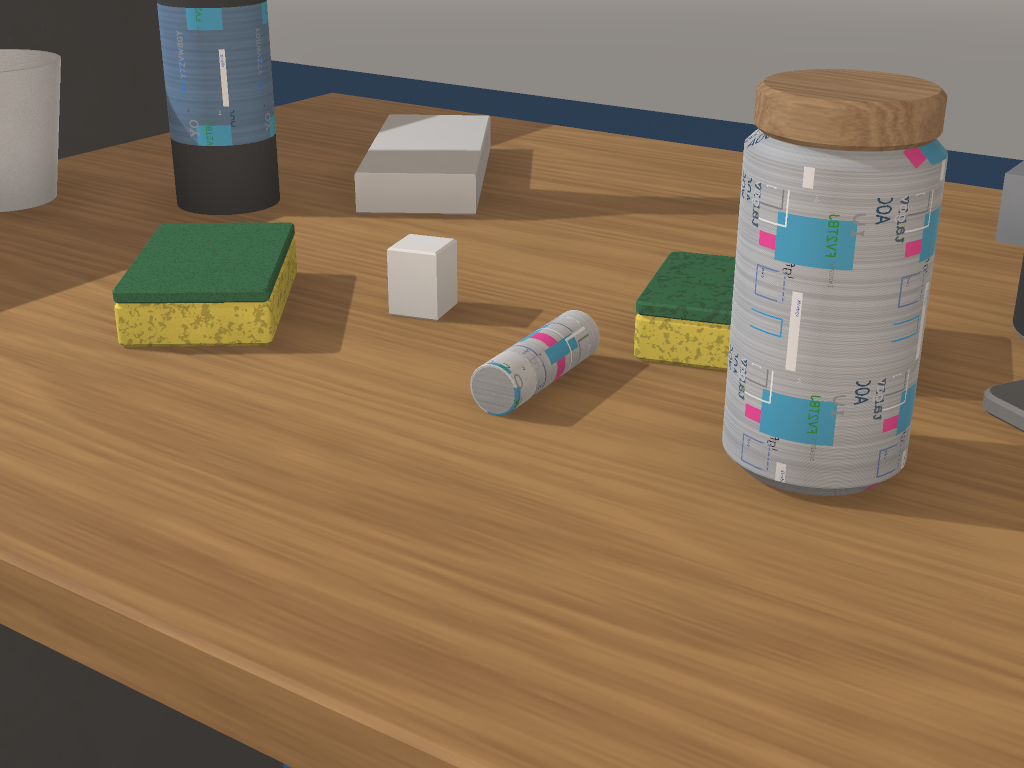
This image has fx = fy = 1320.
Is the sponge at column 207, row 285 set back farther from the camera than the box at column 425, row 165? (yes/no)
No
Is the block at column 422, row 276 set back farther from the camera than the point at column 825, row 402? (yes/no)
Yes
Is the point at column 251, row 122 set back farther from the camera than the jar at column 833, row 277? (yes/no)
Yes
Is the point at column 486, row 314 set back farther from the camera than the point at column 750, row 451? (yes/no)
Yes
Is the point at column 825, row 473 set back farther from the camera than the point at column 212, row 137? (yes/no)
No
